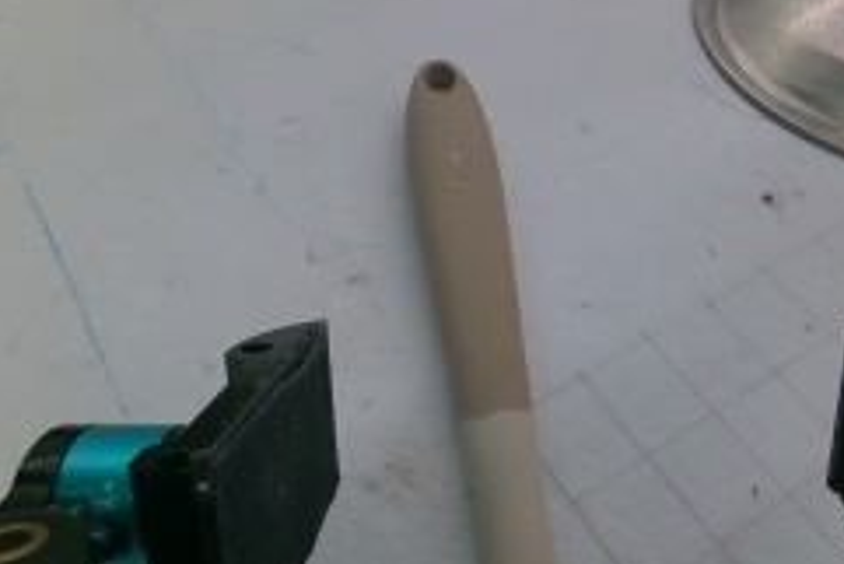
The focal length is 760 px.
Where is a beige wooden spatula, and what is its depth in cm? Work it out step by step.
Position in the image: (488, 355)
Edges: (456, 417), (532, 404)
Span in pixels = sqrt((532 - 456)**2 + (417 - 404)**2) = 77 px
Actual span ~ 1.7 cm
Depth = focal length * actual span / span in pixels = 760 * 1.7 / 77 = 16.8 cm
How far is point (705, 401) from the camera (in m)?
0.173
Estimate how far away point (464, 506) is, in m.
0.157
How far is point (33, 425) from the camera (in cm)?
16.5
